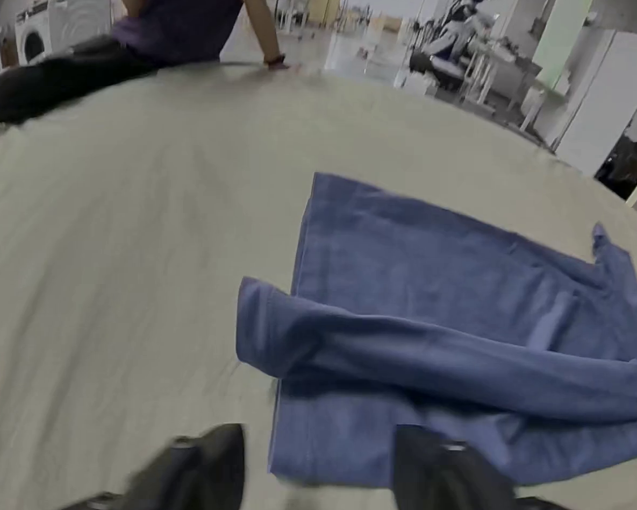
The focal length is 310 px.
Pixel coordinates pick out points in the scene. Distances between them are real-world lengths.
The distance from the spot at pixel (567, 227) to the spot at pixel (379, 424) is 41 cm.
Of the spot at pixel (572, 225) and the spot at pixel (379, 424), the one nearer the lens is the spot at pixel (379, 424).
The spot at pixel (499, 288) and the spot at pixel (572, 225) sit about 28 cm from each other.
Of the spot at pixel (173, 377) and the spot at pixel (499, 288), the shallower in depth is the spot at pixel (173, 377).
